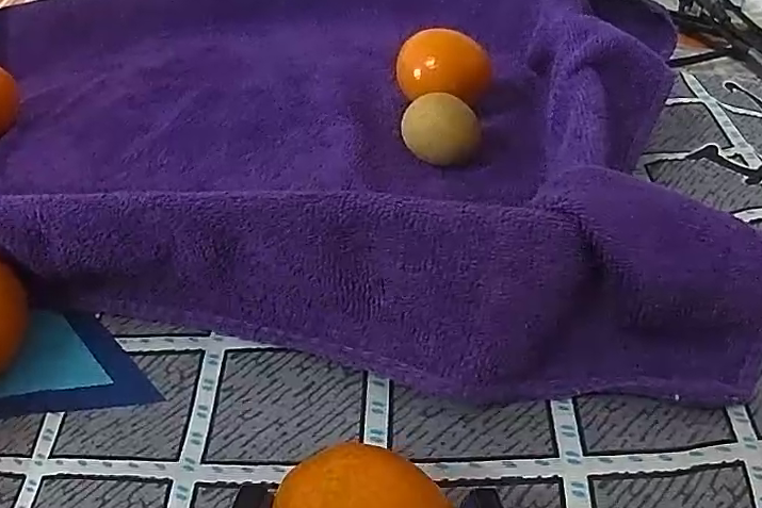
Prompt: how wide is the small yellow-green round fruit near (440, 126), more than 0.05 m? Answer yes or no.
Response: No

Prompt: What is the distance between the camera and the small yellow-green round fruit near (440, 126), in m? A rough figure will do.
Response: 0.20 m

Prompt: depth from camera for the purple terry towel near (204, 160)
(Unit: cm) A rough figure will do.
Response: 22 cm

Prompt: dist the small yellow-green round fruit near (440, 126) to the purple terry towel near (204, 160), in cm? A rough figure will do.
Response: 9 cm

